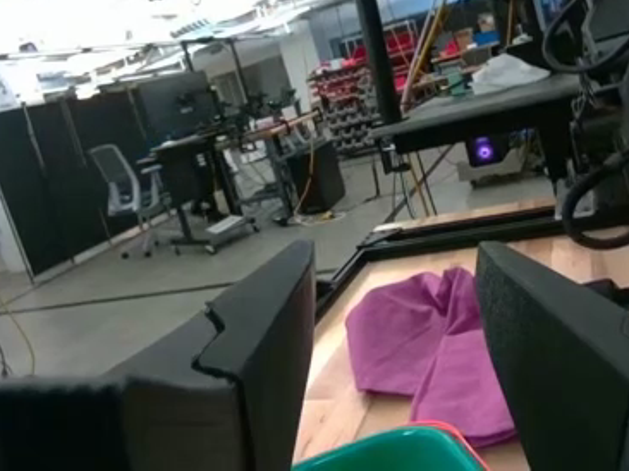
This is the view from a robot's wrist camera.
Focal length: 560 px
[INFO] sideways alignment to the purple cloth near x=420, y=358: right: 5.5 centimeters
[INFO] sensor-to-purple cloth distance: 50.6 centimeters
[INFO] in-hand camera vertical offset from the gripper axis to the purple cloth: down: 28.1 centimeters
